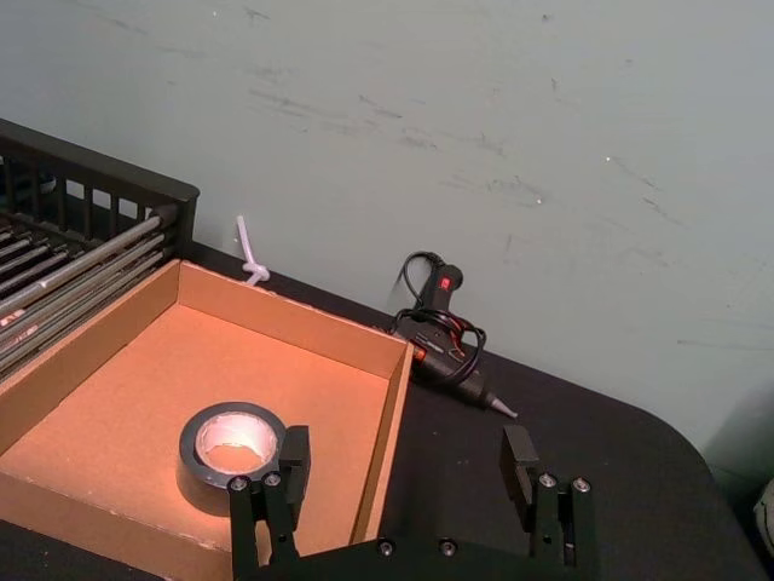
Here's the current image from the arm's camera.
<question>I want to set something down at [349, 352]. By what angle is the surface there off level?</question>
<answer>Roughly 86 deg</answer>
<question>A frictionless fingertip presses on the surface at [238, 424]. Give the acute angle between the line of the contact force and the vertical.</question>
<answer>Roughly 84 deg</answer>
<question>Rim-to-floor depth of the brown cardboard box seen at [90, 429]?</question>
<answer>Roughly 37 mm</answer>
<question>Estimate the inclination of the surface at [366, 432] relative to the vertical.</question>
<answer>Roughly 89 deg</answer>
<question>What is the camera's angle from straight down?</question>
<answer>Roughly 61 deg</answer>
